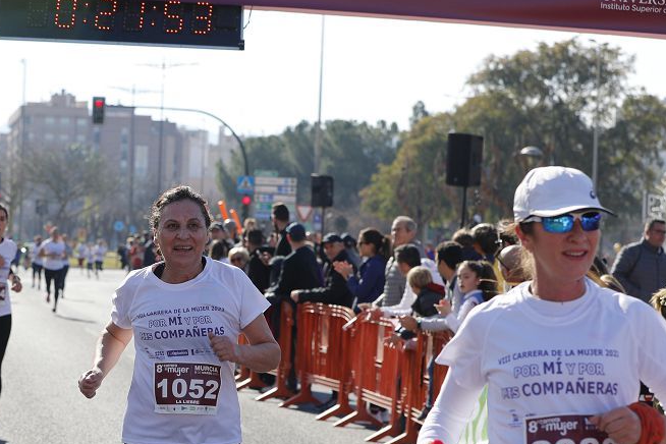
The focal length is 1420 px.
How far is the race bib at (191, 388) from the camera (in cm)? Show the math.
Endpoints: (154, 388), (220, 388)
True span ≈ 24.8 cm
Span in pixels = 220 - 154 = 66 px
Depth = focal length · true span / span in pixels = 1420 · 24.8 / 66 = 533.6 cm
